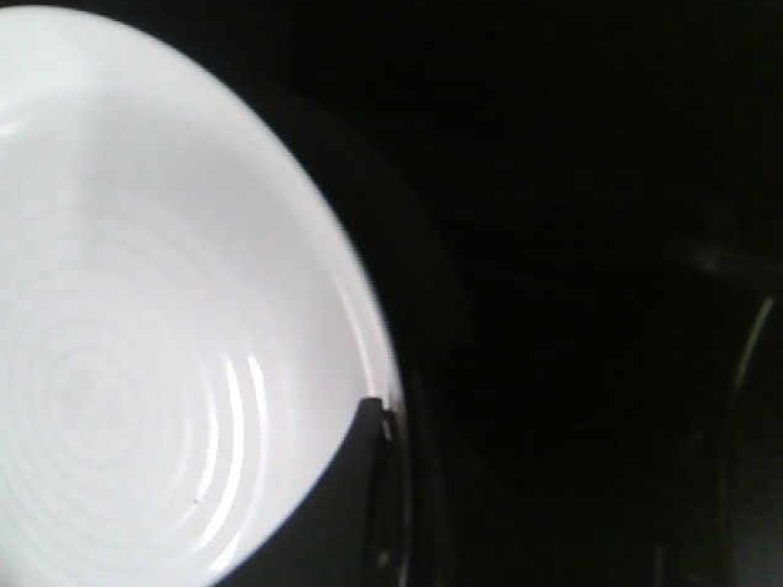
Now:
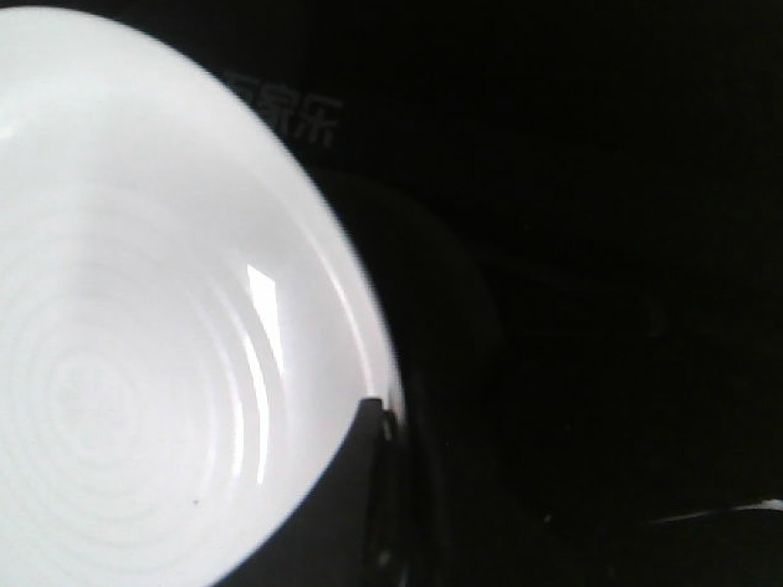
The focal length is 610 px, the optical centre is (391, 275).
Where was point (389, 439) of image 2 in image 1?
on the gripper
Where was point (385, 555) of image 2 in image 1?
on the gripper
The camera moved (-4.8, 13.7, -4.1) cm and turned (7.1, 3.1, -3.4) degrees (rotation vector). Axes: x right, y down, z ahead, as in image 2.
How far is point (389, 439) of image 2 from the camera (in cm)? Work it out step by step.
Match in image 1: it moves with the camera, so can't triangulate
Depth ≈ 8.3 cm
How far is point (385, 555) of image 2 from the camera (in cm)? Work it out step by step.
Match in image 1: it moves with the camera, so can't triangulate
Depth ≈ 7.0 cm
